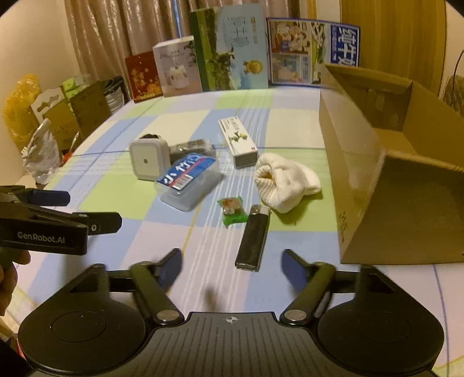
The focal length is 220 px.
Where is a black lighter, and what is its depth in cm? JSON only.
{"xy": [252, 245], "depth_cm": 21.6}
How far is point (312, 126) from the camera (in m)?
0.397
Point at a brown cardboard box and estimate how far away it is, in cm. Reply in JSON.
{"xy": [393, 140], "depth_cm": 34.2}
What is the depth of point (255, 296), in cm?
18.3
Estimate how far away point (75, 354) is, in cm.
3.2
